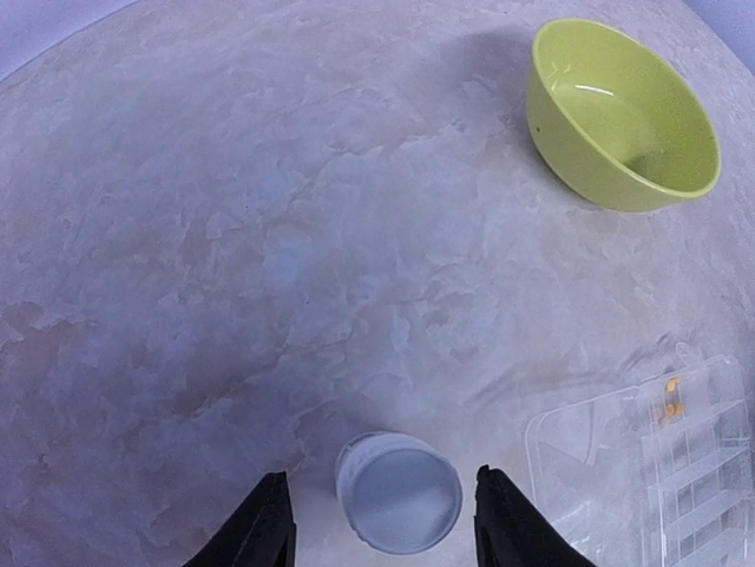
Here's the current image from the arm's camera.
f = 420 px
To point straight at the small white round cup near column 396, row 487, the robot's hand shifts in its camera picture up.
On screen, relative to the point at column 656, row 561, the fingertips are higher.
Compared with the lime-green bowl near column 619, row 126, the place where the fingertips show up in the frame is lower.
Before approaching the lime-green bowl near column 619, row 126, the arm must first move 13.8 centimeters to the right and 8.0 centimeters up.
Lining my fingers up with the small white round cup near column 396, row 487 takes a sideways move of 0.3 centimeters to the right.
